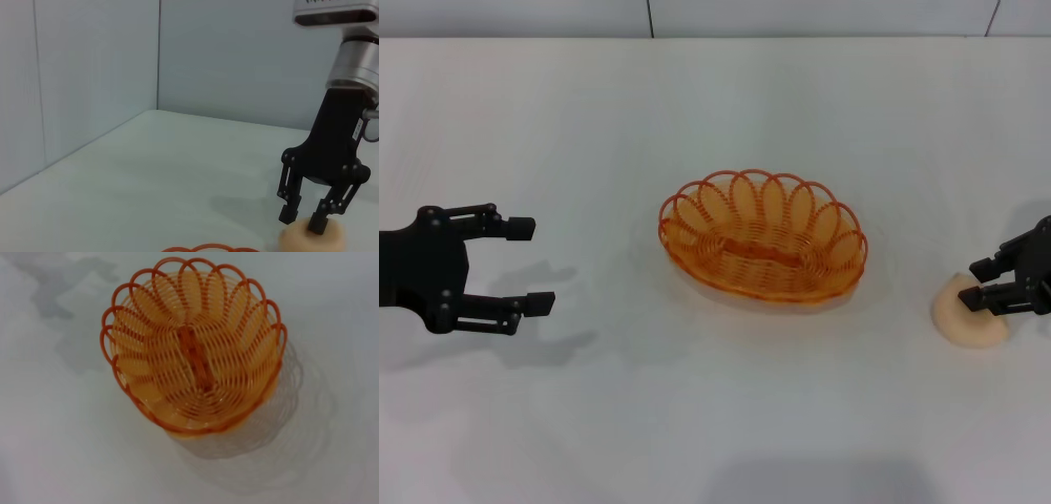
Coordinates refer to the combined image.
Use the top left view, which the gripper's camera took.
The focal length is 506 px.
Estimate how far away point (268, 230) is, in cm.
57.9
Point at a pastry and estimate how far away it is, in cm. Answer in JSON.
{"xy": [312, 246], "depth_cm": 48.9}
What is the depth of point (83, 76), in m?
0.727
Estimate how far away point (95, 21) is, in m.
0.721
